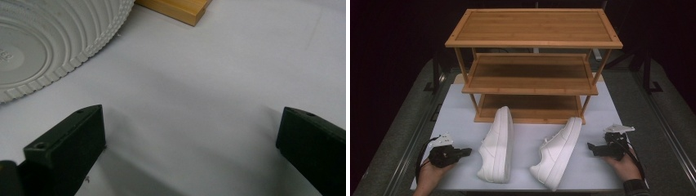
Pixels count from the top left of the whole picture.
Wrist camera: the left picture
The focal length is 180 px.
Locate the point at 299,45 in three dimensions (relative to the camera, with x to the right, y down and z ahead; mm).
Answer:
(91, -38, 126)

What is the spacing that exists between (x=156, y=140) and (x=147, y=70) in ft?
0.153

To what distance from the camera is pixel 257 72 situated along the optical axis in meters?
0.116

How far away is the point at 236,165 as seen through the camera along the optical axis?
0.090 m

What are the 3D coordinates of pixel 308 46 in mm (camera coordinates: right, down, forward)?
(96, -36, 125)

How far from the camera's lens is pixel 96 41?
0.383 feet

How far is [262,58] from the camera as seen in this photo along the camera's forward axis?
0.396ft

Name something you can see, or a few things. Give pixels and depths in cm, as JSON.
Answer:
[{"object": "ribbed sole", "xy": [49, 45], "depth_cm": 9.8}]

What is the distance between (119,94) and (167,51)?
0.144 ft

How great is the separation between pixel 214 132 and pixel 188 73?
0.134 ft

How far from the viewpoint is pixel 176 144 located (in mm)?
95

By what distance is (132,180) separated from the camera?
8.8cm

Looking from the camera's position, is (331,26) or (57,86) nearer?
(57,86)

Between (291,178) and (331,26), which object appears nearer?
(291,178)

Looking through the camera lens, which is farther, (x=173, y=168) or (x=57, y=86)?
(x=57, y=86)

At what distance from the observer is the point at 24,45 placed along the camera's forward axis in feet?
0.298

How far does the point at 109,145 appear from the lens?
0.314 feet
